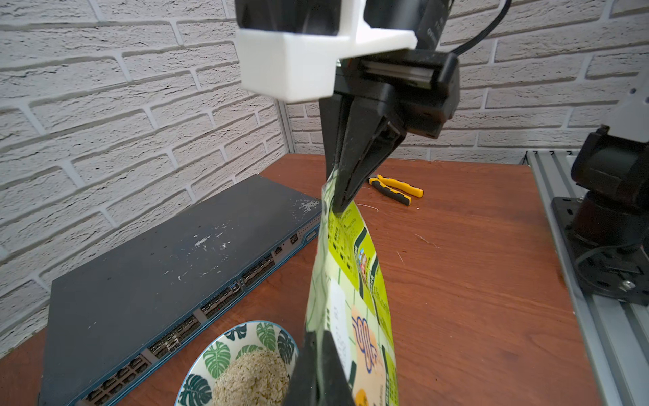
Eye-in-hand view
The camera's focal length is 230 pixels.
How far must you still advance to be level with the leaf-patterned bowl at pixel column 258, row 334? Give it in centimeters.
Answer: 10.8
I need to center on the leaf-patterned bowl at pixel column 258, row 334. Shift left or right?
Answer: left
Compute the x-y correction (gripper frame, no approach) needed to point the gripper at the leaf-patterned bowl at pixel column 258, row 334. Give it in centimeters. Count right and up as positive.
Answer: [-7.0, -14.7]
